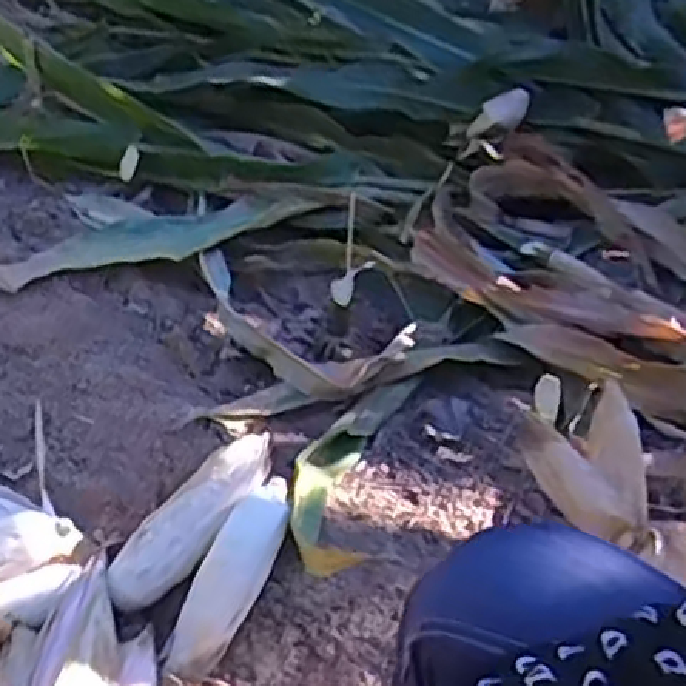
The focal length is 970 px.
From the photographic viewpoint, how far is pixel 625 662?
352 millimetres

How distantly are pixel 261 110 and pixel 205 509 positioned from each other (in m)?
0.916

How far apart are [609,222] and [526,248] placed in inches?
5.08

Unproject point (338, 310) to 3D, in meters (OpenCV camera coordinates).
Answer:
(-0.008, -0.044, 1.354)

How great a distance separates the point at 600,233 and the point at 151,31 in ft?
3.232

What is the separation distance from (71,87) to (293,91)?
37.9cm

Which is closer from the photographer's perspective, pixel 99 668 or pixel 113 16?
pixel 99 668

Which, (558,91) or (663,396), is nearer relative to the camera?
(663,396)

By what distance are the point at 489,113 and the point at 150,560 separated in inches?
37.31

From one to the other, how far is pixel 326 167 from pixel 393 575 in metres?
0.862

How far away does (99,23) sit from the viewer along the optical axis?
2.061 m

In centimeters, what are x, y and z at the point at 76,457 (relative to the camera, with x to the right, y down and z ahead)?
(-31.2, 13.3, 110.6)

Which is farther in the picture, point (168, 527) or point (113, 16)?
point (113, 16)

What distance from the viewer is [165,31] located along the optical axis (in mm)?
1925

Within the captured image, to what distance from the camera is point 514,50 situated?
1.640 metres

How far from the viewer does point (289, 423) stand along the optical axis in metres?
1.263

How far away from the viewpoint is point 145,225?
1.488 m

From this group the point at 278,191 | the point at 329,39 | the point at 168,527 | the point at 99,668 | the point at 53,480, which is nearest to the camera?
the point at 99,668

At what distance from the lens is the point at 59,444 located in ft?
3.678

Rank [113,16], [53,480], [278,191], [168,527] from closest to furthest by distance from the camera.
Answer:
[168,527]
[53,480]
[278,191]
[113,16]

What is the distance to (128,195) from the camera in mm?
1584

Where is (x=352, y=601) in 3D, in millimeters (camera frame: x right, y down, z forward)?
(9, 258, 951)

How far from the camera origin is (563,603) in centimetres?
42.6
